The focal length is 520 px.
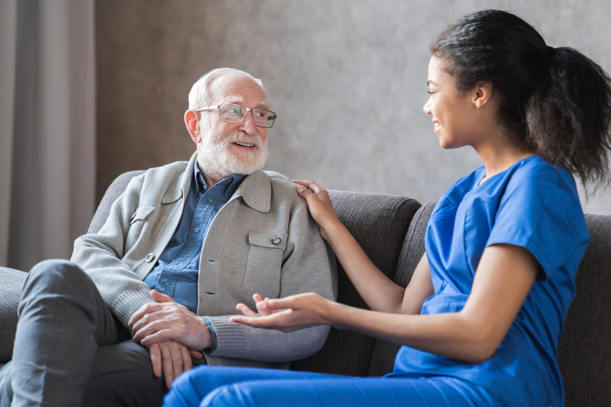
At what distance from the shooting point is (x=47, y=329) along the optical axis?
1.09 meters

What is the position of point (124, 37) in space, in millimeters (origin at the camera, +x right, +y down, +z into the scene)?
(-1198, -1103, 3453)

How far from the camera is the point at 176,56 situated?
328cm

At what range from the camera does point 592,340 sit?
1.25m

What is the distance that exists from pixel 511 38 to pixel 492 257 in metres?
0.48

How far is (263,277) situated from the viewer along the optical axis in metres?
1.53

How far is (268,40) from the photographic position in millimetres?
2943

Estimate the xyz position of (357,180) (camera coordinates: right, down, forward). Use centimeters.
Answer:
(26, -12, 263)

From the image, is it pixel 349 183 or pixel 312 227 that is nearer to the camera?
pixel 312 227

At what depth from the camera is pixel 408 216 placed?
167 centimetres

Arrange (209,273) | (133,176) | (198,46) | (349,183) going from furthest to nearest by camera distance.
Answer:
(198,46), (349,183), (133,176), (209,273)

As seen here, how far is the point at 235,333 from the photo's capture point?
4.42 feet

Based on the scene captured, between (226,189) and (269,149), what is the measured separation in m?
1.22

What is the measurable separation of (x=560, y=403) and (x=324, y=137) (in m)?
1.89

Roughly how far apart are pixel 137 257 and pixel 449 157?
4.57 feet

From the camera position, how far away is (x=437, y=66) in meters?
1.20

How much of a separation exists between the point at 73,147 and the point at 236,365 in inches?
92.7

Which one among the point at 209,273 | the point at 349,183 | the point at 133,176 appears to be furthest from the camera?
the point at 349,183

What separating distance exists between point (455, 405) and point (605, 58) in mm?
1532

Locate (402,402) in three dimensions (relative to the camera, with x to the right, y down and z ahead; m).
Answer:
(0.17, 0.35, 0.92)

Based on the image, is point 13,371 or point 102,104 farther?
point 102,104

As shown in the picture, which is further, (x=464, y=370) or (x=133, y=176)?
(x=133, y=176)

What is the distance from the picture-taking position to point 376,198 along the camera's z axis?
1.73 meters
